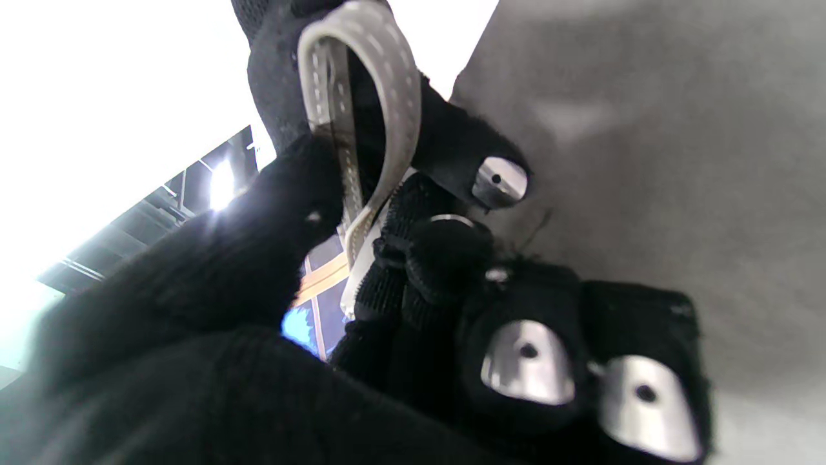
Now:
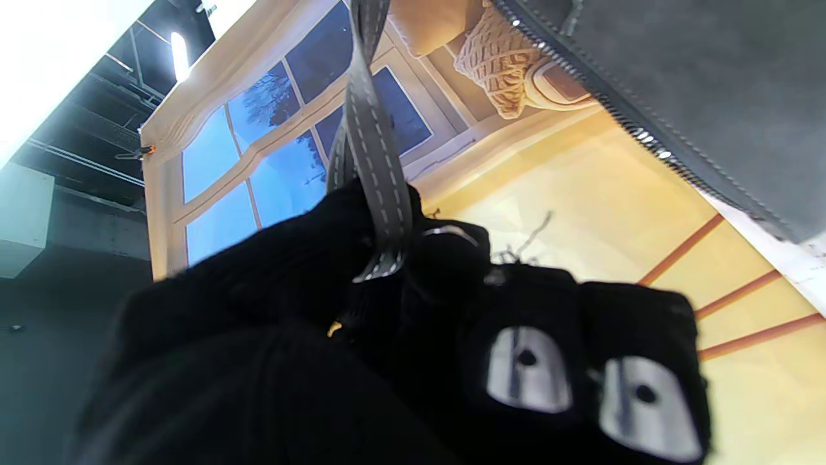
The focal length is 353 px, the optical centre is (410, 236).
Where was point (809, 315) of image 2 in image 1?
out of view
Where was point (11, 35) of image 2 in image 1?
[56, 185]
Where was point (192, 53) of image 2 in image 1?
[238, 179]
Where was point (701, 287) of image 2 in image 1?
out of view
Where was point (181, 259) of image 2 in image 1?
hidden
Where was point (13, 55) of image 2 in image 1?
[52, 201]
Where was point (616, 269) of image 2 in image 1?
out of view
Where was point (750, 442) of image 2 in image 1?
out of view
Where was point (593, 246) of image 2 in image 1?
out of view
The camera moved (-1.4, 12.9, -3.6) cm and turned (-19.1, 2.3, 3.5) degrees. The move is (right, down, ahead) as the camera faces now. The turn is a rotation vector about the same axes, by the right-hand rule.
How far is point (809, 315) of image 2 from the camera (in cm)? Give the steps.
Same point in image 1: out of view, so can't triangulate
Depth by eye ≈ 41.7 cm
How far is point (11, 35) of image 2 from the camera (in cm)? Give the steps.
Same point in image 1: (56, 185)
Lens distortion: too large to triangulate
Depth by eye ≈ 84.5 cm
